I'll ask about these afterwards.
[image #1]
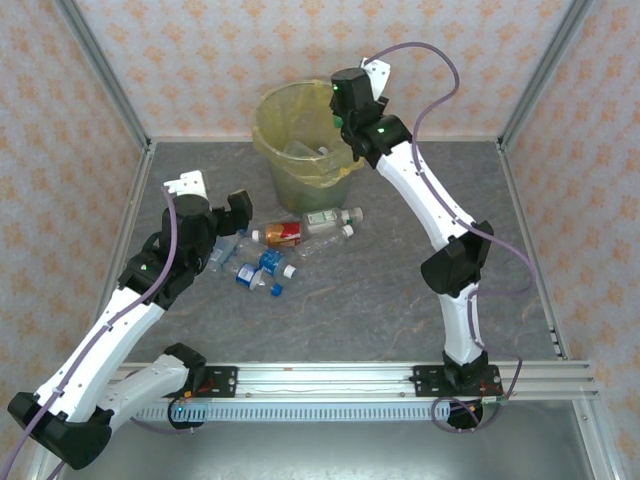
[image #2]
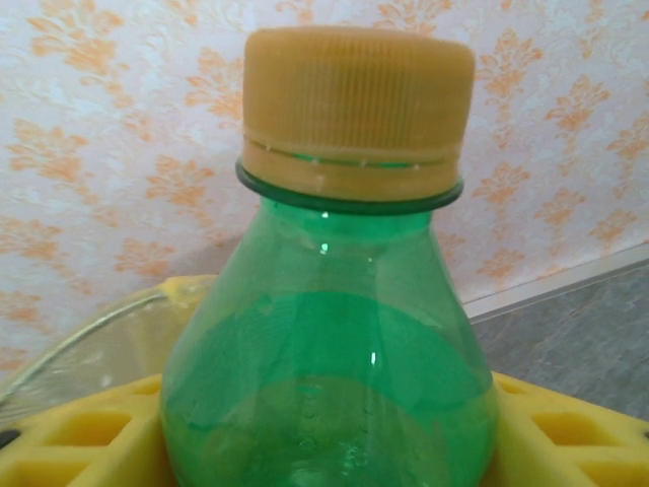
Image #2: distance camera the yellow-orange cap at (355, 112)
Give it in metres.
That's 0.059 m.
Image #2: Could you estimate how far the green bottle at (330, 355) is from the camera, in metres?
0.062 m or so.
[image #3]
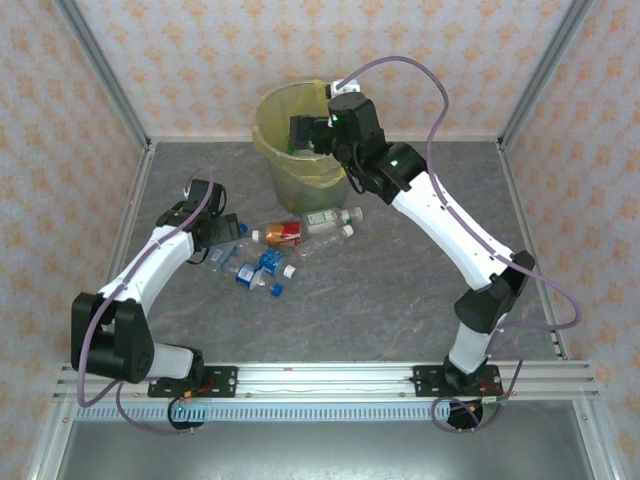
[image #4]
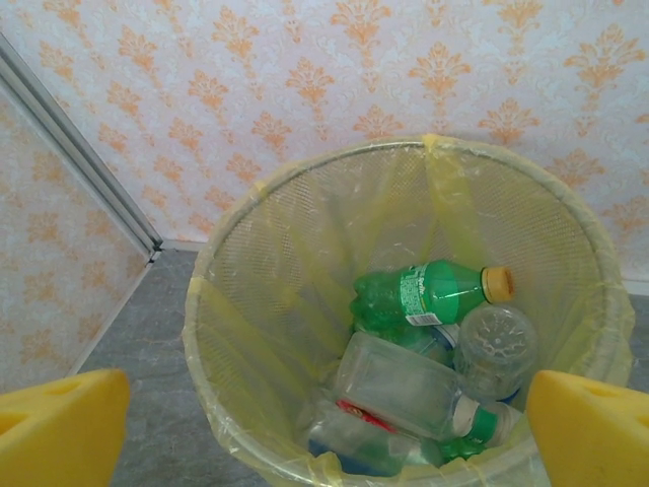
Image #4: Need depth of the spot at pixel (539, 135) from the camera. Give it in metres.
Depth: 0.417 m.
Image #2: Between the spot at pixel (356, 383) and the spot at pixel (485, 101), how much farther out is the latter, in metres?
About 0.276 m further away.
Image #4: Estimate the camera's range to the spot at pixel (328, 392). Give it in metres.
Maybe 0.335 m.
